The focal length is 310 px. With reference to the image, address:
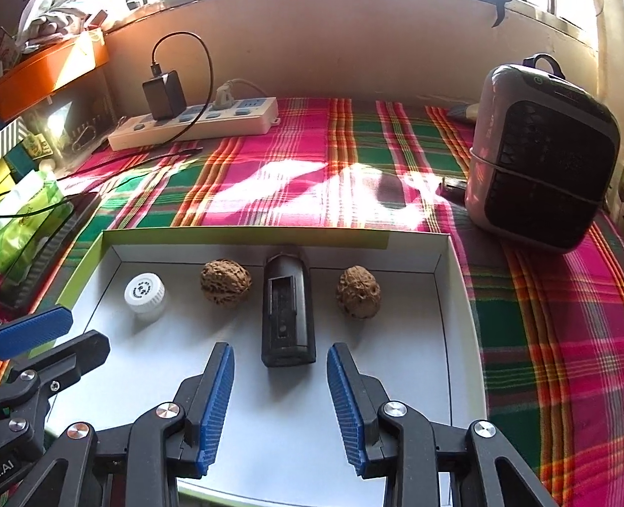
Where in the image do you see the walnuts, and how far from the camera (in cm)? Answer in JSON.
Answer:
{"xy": [226, 282], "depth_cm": 16.5}

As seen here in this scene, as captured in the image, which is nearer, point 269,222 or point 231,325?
point 231,325

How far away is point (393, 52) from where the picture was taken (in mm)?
385

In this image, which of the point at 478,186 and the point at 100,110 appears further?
the point at 100,110

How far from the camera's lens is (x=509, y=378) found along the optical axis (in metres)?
0.141

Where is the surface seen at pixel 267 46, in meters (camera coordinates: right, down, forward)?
(-0.060, -0.333, 0.408)

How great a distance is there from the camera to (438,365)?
0.151 metres

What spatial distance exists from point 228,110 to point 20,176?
16.92 inches

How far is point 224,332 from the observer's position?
0.171 meters

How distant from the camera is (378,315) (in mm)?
175

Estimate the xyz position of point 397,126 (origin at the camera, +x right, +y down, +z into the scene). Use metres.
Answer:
(0.112, -0.162, 0.360)

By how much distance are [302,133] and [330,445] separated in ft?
1.059

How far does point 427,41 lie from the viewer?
359 mm

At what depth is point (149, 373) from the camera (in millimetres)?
151

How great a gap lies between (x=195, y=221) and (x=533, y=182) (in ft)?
0.854

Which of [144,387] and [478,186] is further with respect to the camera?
[478,186]

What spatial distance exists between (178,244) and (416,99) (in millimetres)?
423

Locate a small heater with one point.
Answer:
(540, 159)

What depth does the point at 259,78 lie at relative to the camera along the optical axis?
0.446m
